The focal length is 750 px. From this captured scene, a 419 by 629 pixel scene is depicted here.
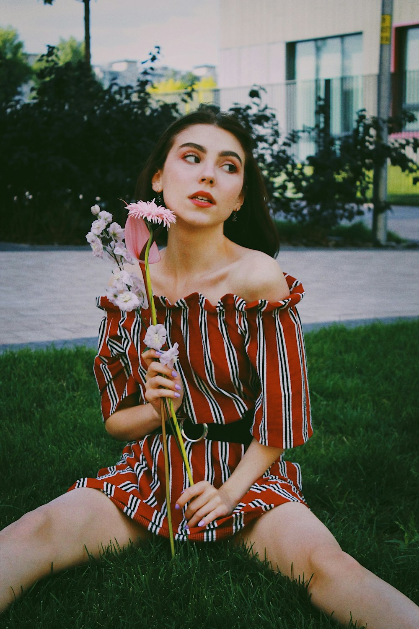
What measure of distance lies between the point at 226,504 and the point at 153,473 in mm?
324

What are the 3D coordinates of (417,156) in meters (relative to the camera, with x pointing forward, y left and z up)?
(17.81, -4.96, 3.78)

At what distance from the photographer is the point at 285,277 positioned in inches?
91.7

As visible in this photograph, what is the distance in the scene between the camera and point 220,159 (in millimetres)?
2270

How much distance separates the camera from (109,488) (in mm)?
2203

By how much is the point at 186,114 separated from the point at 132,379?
2.86 ft

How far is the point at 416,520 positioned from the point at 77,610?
4.28 feet

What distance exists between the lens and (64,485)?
2.82m

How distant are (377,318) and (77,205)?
621cm

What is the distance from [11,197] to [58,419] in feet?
27.2

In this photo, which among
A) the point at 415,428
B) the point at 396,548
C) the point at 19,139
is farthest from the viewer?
the point at 19,139

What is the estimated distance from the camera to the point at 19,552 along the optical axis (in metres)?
1.94

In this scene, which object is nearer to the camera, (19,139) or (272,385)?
(272,385)

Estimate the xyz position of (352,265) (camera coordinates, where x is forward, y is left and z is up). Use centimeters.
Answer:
(935, -179, 62)

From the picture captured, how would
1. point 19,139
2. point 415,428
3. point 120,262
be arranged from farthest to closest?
1. point 19,139
2. point 415,428
3. point 120,262

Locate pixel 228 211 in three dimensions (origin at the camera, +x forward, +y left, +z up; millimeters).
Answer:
(2264, -58, 313)

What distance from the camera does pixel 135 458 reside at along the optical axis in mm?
2400

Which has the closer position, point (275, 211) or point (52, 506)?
point (52, 506)

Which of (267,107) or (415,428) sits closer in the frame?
(415,428)

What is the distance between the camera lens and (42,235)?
1095 cm

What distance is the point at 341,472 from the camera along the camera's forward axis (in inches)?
120

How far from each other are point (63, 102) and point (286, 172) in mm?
3500

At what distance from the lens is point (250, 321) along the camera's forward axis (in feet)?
7.07
